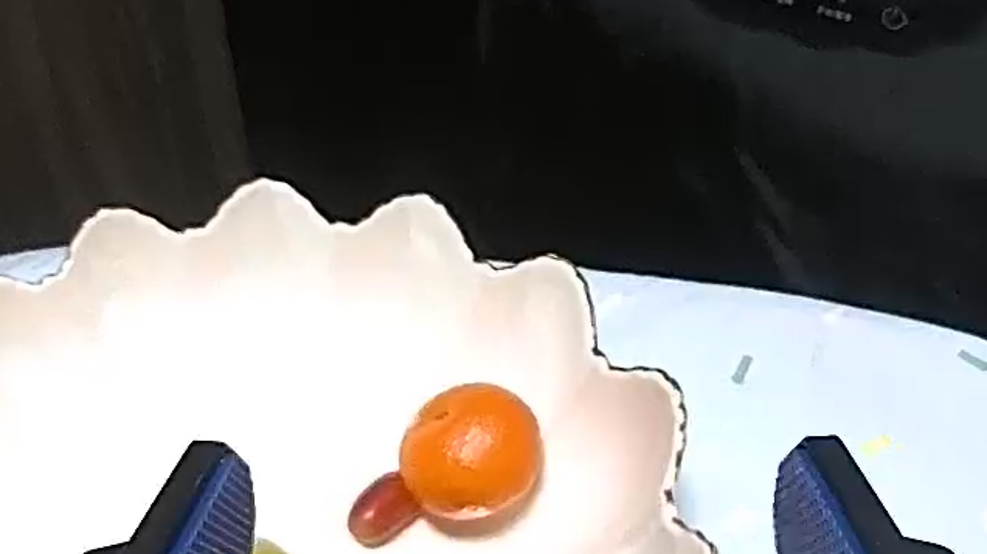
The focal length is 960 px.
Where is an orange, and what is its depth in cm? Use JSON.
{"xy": [467, 458], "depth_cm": 28.5}
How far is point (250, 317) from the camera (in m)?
0.347
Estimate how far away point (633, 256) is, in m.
0.562
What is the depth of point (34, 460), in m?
0.309
